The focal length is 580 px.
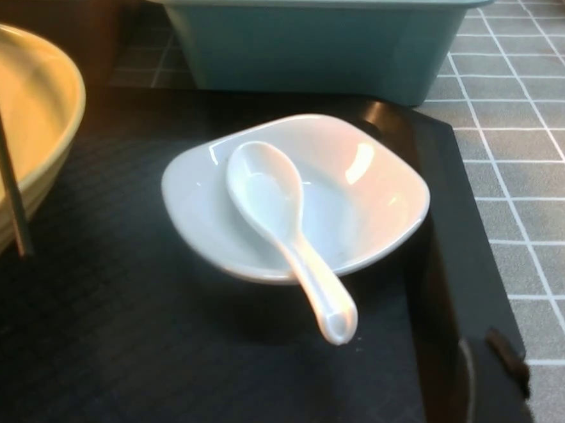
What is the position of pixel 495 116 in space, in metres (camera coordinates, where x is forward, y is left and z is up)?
(0.419, -0.157, 0.070)

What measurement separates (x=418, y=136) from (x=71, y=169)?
0.21 meters

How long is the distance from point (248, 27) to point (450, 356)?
0.799 ft

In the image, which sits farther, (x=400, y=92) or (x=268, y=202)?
(x=400, y=92)

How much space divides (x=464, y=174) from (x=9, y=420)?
0.25 metres

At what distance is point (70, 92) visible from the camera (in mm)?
292

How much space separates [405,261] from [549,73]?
0.27 metres

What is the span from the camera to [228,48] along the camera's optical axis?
0.39 m

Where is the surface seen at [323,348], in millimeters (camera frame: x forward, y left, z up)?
(264, -19, -63)

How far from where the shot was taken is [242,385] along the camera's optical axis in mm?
252

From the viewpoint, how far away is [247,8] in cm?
36.0

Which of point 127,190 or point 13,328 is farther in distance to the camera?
point 127,190

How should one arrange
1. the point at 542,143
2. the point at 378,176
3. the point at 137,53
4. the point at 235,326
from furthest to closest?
the point at 137,53, the point at 542,143, the point at 378,176, the point at 235,326

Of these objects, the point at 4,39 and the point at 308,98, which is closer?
the point at 4,39

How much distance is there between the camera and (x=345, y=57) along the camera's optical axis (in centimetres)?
39.4

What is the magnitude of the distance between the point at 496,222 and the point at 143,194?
0.683 feet

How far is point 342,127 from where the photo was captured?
1.127ft

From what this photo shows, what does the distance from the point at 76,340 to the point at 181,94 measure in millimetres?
209

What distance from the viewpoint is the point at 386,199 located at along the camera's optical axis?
30.9 cm

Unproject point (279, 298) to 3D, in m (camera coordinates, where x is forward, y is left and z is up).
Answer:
(0.288, 0.001, -0.043)

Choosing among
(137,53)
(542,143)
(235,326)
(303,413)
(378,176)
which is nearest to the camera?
(303,413)

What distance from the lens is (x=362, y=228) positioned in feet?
1.00

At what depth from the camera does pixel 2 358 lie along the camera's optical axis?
267 mm
